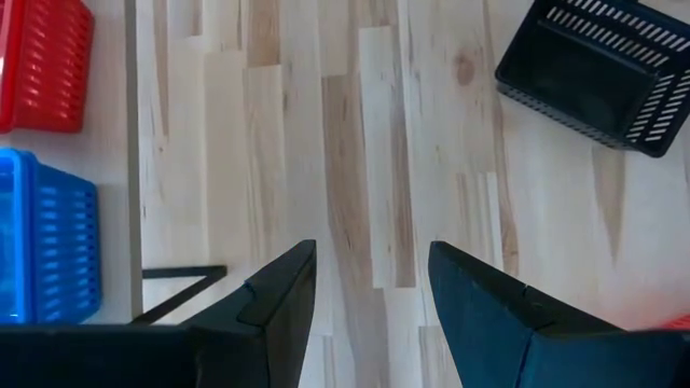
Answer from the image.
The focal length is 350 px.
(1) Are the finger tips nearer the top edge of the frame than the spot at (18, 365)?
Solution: Yes.
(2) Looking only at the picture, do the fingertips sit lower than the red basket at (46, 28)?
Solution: Yes.
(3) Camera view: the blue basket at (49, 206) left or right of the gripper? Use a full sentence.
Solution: Relative to my fingers, the blue basket at (49, 206) is on my left.
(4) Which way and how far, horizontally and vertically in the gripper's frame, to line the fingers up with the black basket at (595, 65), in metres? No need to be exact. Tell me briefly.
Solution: Go 0.24 metres to the right and 0.06 metres up.
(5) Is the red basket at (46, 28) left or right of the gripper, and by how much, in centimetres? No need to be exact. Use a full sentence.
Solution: To line the gripper up with the red basket at (46, 28), it needs to move 19 centimetres to the left.
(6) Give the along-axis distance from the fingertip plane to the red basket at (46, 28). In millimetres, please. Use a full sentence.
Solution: The red basket at (46, 28) lies ahead of the gripper tips, along the gripper axis, by 134 millimetres.
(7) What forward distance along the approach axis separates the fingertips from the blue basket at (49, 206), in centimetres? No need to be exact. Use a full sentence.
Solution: Along where the gripper points, the separation between its tips and the blue basket at (49, 206) is 9 centimetres.
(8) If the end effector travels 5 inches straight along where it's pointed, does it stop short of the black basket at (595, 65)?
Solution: Yes
